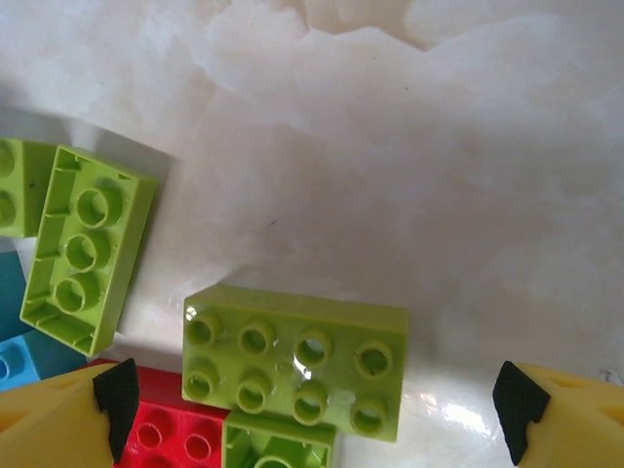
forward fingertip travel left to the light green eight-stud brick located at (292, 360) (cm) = 1.3
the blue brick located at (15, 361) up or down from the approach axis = down
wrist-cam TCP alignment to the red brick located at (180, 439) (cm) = left by 4.2, then down by 3.6
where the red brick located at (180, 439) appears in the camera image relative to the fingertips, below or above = below
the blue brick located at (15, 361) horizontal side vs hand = left
